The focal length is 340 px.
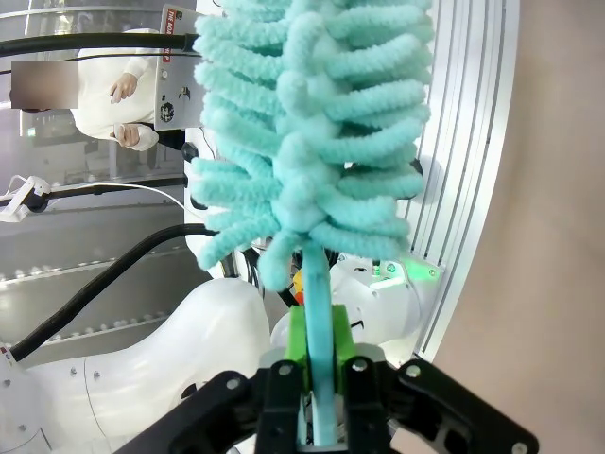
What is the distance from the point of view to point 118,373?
1.110 ft

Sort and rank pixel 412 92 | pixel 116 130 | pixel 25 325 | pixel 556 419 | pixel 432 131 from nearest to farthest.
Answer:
pixel 412 92 < pixel 556 419 < pixel 432 131 < pixel 116 130 < pixel 25 325

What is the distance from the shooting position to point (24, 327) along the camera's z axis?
1.80 meters

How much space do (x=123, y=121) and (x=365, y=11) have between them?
1.35 metres

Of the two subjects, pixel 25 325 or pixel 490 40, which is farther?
pixel 25 325

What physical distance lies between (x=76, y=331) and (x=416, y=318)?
246.6cm

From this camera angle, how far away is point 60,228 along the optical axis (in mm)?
1846

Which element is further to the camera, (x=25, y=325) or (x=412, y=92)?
(x=25, y=325)

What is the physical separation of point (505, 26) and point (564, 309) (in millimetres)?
401

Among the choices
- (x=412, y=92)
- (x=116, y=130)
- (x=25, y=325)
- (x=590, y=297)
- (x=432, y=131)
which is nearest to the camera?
(x=412, y=92)

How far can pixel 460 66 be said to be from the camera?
1.474 feet

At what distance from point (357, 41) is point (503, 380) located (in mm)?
398

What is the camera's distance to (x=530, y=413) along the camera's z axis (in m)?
0.30

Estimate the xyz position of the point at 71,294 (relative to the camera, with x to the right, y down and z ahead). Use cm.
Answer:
(-162.3, 42.1, 197.7)

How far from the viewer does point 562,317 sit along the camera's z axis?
10.56 inches

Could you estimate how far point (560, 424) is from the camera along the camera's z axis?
26.2 centimetres

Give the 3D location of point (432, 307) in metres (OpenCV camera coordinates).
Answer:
(0.228, 0.129, 0.559)

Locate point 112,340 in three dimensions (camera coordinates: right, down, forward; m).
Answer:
(-1.465, 0.816, 2.243)

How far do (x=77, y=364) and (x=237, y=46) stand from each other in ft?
1.36

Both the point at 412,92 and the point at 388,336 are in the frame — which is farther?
the point at 388,336

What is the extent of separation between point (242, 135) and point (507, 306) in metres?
0.35

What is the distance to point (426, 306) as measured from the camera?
55.8 centimetres

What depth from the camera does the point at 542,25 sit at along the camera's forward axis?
0.764 feet
